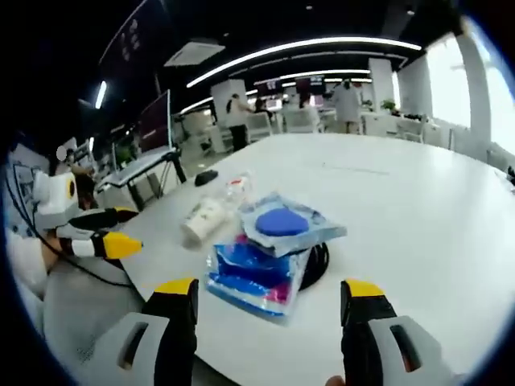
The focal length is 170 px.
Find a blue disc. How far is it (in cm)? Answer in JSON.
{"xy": [282, 221], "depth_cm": 27.2}
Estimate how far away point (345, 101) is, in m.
2.165
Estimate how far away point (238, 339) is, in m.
0.147
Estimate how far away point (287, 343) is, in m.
0.137
